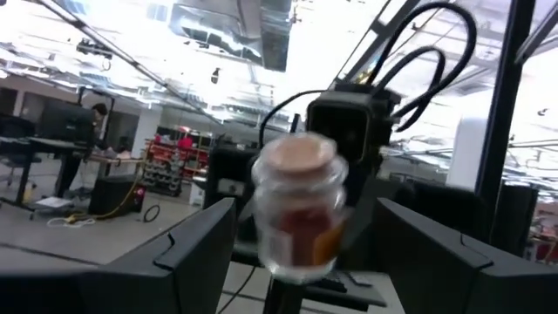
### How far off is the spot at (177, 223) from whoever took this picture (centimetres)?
roughly 437.3 cm

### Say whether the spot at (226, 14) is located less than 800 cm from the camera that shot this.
yes

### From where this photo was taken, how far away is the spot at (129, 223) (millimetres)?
roughly 3963 mm

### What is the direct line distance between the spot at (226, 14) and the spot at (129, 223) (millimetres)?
roughly 3067 mm

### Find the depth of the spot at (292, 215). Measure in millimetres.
roughly 111 mm

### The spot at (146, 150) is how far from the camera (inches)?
roughly 196.0 in

